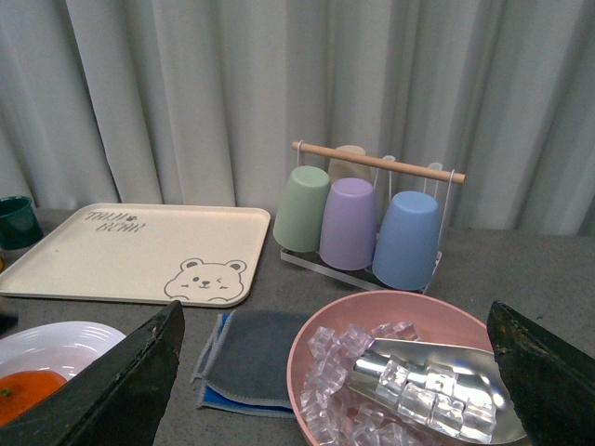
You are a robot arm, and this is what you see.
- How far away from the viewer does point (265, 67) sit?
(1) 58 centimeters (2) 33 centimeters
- 1
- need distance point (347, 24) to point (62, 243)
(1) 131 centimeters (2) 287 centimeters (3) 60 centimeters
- 3
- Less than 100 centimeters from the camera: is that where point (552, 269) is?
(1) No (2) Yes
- 2
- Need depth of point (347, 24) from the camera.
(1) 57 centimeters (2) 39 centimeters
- 1
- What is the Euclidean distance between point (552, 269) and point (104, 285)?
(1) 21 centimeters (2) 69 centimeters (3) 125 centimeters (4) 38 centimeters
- 2
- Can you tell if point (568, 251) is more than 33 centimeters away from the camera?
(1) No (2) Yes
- 2
